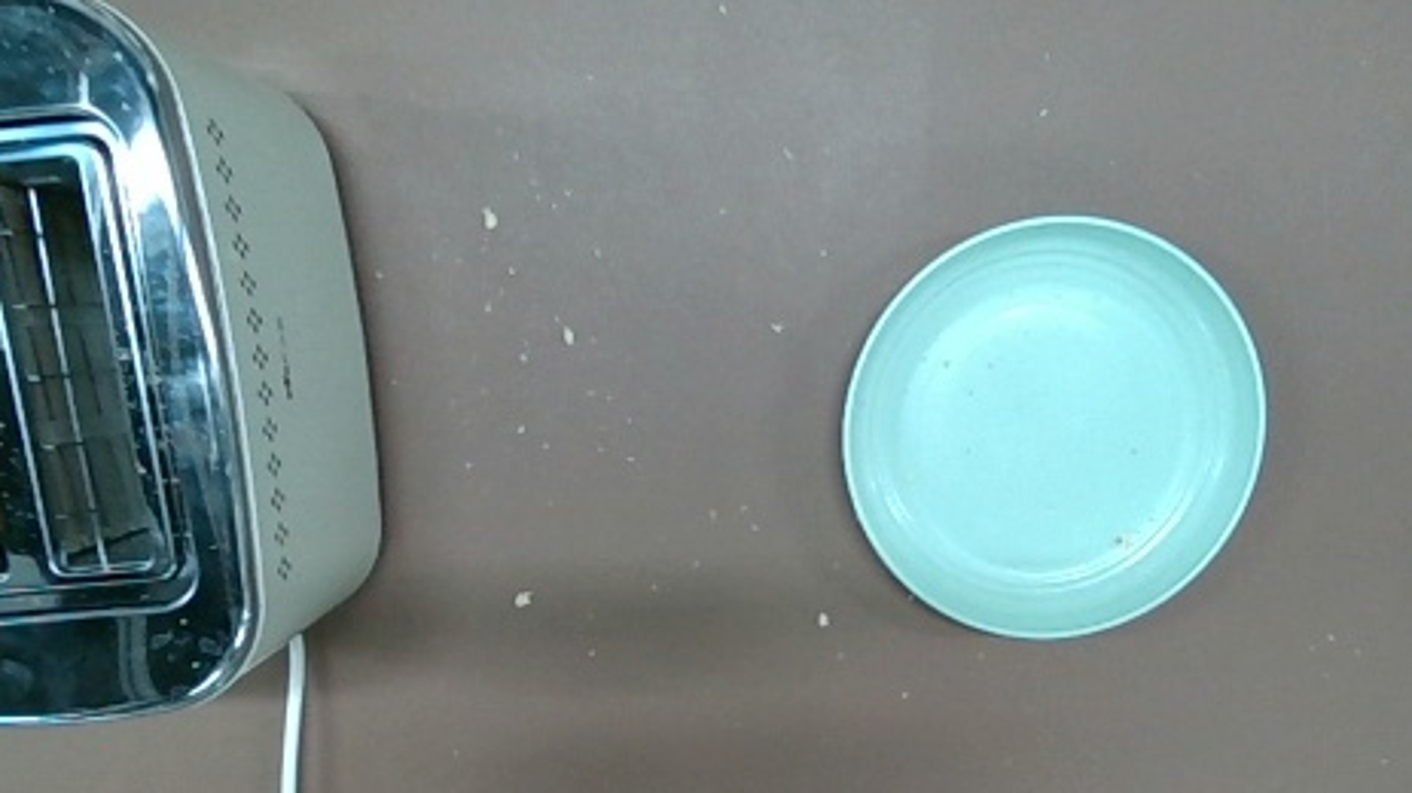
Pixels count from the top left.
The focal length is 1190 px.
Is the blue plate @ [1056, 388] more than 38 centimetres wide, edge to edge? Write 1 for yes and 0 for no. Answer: 0
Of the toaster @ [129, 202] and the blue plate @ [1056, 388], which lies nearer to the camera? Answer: the toaster
